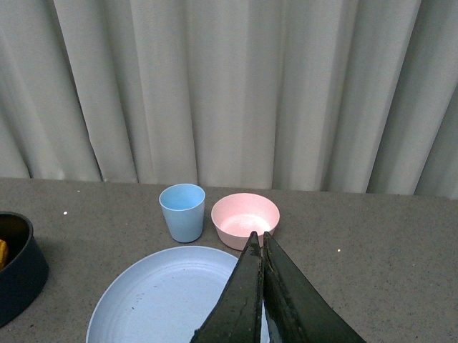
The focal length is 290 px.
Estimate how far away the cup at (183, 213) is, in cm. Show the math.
Physical span ≈ 6.5 cm
Edge pixels: (163, 213), (203, 213)
Span in the image = 203 - 163 = 40 px
Distance from the camera = focal length * physical span / span in the image = 290 * 6.5 / 40 = 47.1 cm
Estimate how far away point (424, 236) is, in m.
0.515
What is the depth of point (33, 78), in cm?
53.9
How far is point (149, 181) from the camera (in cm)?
67.8
